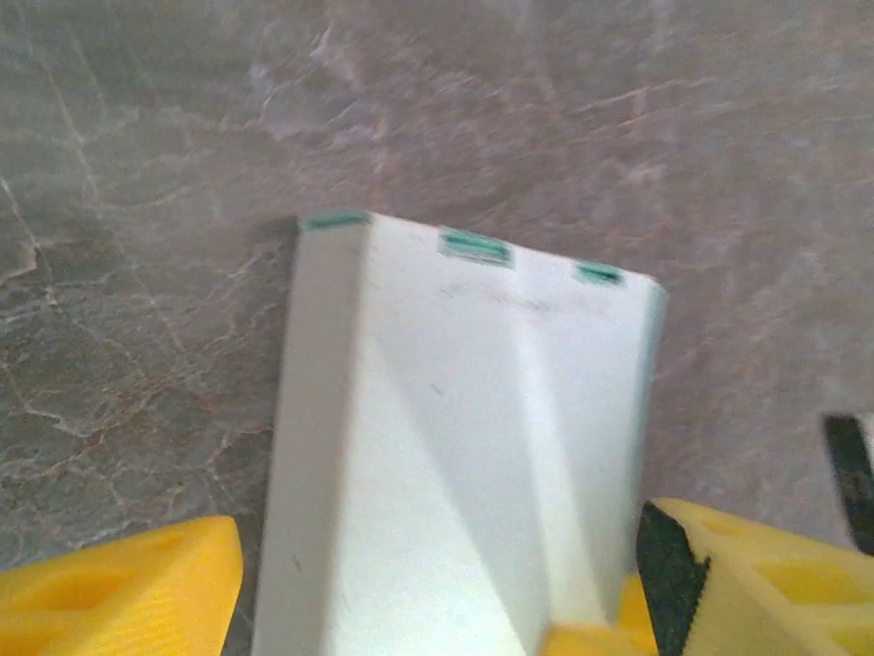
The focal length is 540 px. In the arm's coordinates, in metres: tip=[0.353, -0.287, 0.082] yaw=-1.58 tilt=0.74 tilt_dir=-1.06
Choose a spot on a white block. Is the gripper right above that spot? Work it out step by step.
White block: at (456, 472)
Going straight down, the gripper lands at: (361, 483)
Gap right in the picture ~ 0.025 m
Gap up in the picture ~ -0.003 m
Picture right, in the arm's axes = (cos(yaw), sin(yaw)) = (cos(-1.58), sin(-1.58)) = (-0.009, -1.000)
Picture up, in the arm's axes = (-sin(yaw), cos(yaw)) = (1.000, -0.009)
Move = gap right * picture right + gap up * picture up = 0.025 * (-0.009, -1.000) + (-0.003) * (1.000, -0.009) = (-0.003, -0.025) m
Goal = tip + move = (0.353, -0.287) + (-0.003, -0.025) = (0.350, -0.312) m
Length of the move = sqrt((-0.003)**2 + (-0.025)**2) = 0.025 m
Lined up (within 0.02 m)? 0.025 >= 0.02, so no
